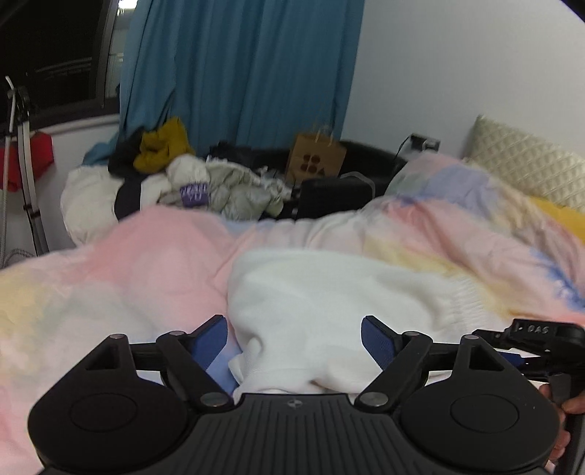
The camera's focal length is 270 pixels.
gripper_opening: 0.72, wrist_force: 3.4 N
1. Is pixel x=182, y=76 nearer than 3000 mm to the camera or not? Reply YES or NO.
YES
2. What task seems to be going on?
Handling or folding a white cloth
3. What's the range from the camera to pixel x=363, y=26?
1362 mm
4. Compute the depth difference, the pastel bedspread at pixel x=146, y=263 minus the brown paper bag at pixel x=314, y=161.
-1128 mm
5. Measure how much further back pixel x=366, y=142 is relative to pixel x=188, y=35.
639 mm
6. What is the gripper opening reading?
0.72
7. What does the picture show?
A black gripper is over a white cloth on a pastel-coloured bed, with piled clothes and bags, a blue curtain and a window behind.
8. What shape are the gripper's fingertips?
Roughly rectangular, with rounded corners
